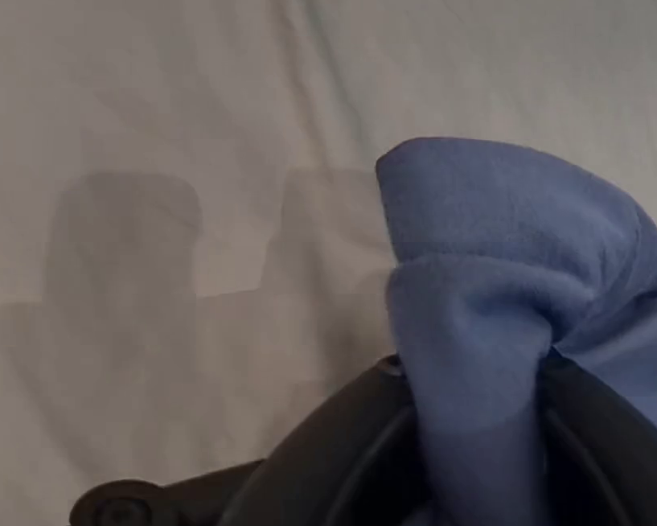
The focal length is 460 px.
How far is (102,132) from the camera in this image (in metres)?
0.15

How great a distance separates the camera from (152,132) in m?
0.15

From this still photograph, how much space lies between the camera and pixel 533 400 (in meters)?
0.08

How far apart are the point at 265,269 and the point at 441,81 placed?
121mm

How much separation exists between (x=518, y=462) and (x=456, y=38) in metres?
0.20

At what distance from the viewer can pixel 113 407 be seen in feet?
0.44

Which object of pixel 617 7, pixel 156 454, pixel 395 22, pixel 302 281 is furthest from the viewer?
pixel 617 7

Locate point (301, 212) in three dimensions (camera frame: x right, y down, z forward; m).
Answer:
(-0.010, -0.018, 0.165)

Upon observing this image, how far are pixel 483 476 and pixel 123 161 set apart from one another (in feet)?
0.46

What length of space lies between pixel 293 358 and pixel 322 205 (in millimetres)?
55

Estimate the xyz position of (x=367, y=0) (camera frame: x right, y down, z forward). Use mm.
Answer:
(13, -125, 195)

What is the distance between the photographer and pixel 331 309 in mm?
162

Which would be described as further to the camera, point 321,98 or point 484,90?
point 484,90

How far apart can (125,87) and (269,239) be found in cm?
7.6

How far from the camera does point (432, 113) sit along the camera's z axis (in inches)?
7.59

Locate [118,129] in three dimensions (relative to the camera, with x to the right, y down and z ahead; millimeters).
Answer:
(-76, -40, 149)

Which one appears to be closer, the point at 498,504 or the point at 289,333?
the point at 498,504

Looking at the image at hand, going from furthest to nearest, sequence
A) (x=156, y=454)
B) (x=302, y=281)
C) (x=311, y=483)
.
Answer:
(x=302, y=281), (x=156, y=454), (x=311, y=483)

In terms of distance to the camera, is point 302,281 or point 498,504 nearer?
point 498,504

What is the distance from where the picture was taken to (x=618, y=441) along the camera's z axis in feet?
0.21

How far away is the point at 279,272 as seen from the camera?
15.9 cm

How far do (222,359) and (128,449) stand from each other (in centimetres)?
4.4

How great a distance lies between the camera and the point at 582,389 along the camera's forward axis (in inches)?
3.13
